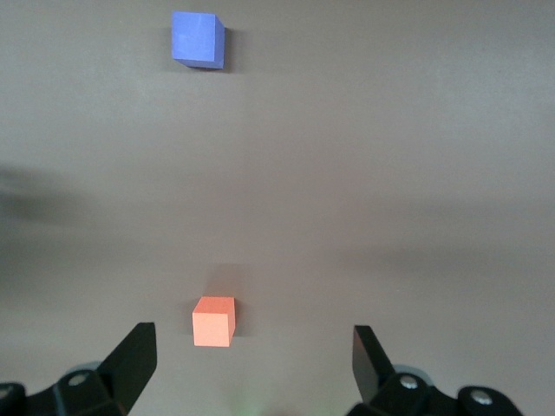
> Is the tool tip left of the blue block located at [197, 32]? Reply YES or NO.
NO
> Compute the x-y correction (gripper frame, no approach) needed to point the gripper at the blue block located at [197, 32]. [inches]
left: 3.8 in; up: 10.4 in
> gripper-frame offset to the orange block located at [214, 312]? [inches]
left: 3.7 in; down: 6.3 in; forward: 15.1 in
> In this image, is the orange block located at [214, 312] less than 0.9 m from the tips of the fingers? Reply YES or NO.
YES
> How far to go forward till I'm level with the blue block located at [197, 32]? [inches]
12.6 in
